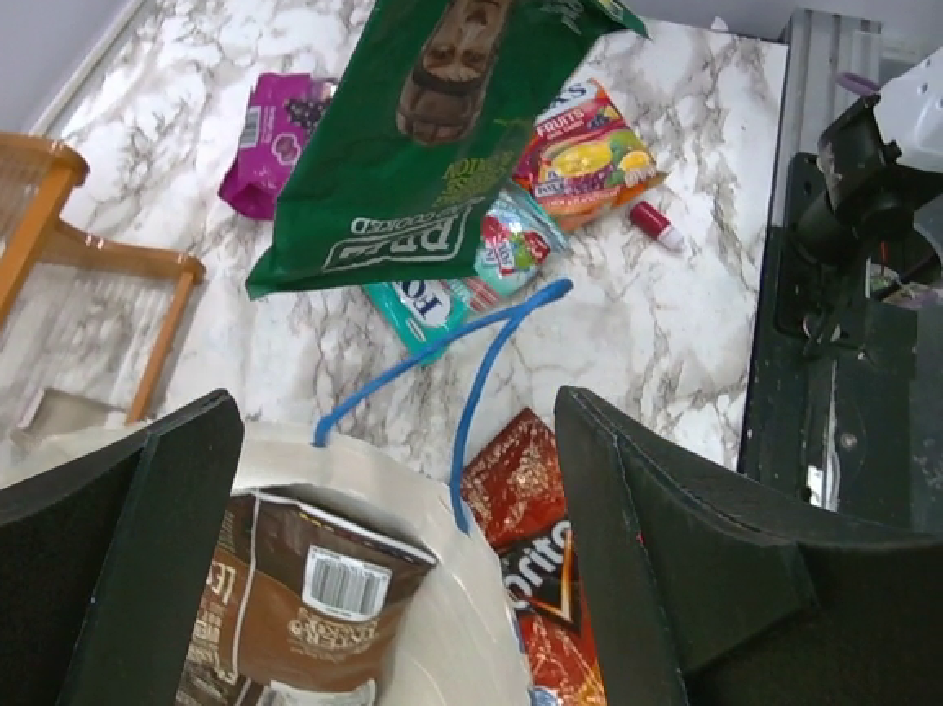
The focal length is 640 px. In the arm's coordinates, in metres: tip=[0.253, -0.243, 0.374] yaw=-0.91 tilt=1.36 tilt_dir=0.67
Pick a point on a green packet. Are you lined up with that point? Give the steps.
Green packet: at (483, 20)
Going straight down, the gripper lands at: (419, 523)
Gap right in the image ~ 0.034 m
Gap up in the image ~ 0.209 m
Image right, in the arm's axes = (cos(yaw), sin(yaw)) = (cos(-0.91), sin(-0.91)) = (0.614, -0.790)
Image up, in the arm's axes = (-sin(yaw), cos(yaw)) = (0.790, 0.614)
Move = gap right * image right + gap up * image up = 0.034 * (0.614, -0.790) + 0.209 * (0.790, 0.614) = (0.186, 0.101) m
New position = tip + move = (0.253, -0.243) + (0.186, 0.101) = (0.439, -0.142) m
Length of the move = sqrt(0.186**2 + 0.101**2) = 0.212 m
Lined up (within 0.02 m)? 0.212 >= 0.02, so no
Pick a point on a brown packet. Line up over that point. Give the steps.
Brown packet: at (310, 591)
Going straight down, the gripper lands at: (419, 523)
Gap right in the image ~ -0.053 m
Gap up in the image ~ -0.024 m
Image right, in the arm's axes = (cos(yaw), sin(yaw)) = (cos(-0.91), sin(-0.91)) = (0.614, -0.790)
Image up, in the arm's axes = (-sin(yaw), cos(yaw)) = (0.790, 0.614)
Move = gap right * image right + gap up * image up = -0.053 * (0.614, -0.790) + (-0.024) * (0.790, 0.614) = (-0.052, 0.027) m
New position = tip + move = (0.253, -0.243) + (-0.052, 0.027) = (0.201, -0.216) m
Length of the move = sqrt((-0.052)**2 + 0.027**2) = 0.059 m
Lined up before moving (within 0.02 m)? 0.059 >= 0.02, so no
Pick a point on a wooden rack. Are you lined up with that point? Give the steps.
Wooden rack: at (8, 299)
Going straight down, the gripper lands at: (419, 523)
Gap right in the image ~ -0.259 m
Gap up in the image ~ 0.146 m
Image right, in the arm's axes = (cos(yaw), sin(yaw)) = (cos(-0.91), sin(-0.91)) = (0.614, -0.790)
Image up, in the arm's axes = (-sin(yaw), cos(yaw)) = (0.790, 0.614)
Move = gap right * image right + gap up * image up = -0.259 * (0.614, -0.790) + 0.146 * (0.790, 0.614) = (-0.044, 0.294) m
New position = tip + move = (0.253, -0.243) + (-0.044, 0.294) = (0.209, 0.051) m
Length of the move = sqrt((-0.044)**2 + 0.294**2) = 0.297 m
Lined up (within 0.02 m)? 0.297 >= 0.02, so no
